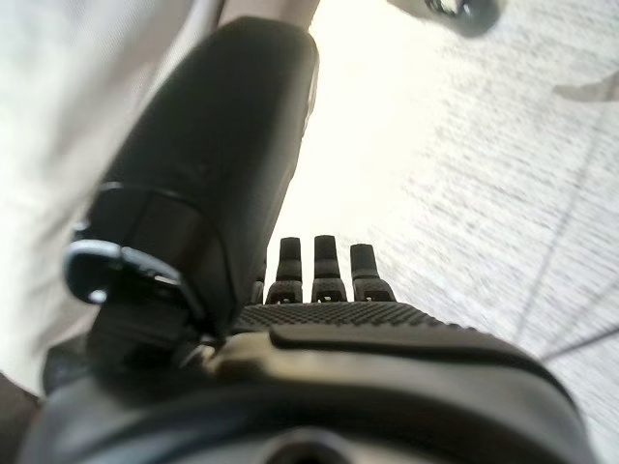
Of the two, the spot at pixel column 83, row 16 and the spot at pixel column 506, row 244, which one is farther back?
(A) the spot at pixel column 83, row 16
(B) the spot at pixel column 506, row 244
(B) the spot at pixel column 506, row 244
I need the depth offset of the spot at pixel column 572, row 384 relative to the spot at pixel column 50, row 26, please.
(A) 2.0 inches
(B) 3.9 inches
(B) 3.9 inches
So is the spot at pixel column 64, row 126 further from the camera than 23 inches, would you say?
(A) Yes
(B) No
(B) No
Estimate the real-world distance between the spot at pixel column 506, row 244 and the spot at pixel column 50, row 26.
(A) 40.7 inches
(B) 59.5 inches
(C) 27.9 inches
(C) 27.9 inches
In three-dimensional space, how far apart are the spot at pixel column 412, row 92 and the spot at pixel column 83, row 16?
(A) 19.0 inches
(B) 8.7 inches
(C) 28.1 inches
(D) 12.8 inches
(A) 19.0 inches
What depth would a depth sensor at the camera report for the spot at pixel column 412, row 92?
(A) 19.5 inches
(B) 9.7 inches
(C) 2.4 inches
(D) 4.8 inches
(A) 19.5 inches
